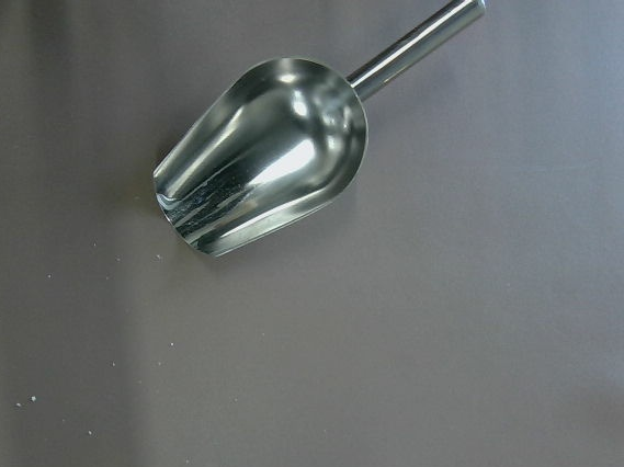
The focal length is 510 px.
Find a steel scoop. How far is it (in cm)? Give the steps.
Position in the image: (262, 154)
Endpoints: (274, 59), (364, 150)
Size in pixels = sqrt((364 - 274)^2 + (150 - 59)^2) = 128 px
Physical size ≈ 8.1 cm
Depth = focal length * physical size / size in pixels = 510 * 8.1 / 128 = 32.3 cm
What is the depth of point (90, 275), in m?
0.353
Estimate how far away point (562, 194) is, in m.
0.382
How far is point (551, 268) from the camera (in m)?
0.385
